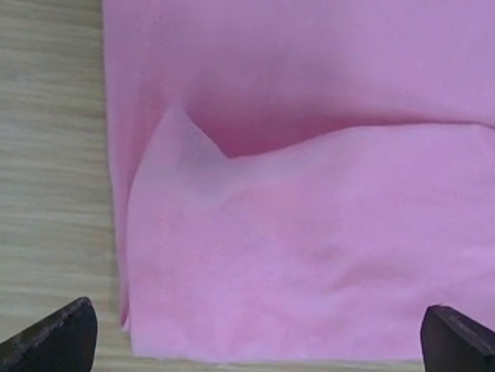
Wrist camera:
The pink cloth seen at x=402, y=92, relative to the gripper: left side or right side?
right
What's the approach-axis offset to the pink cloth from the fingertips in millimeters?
124
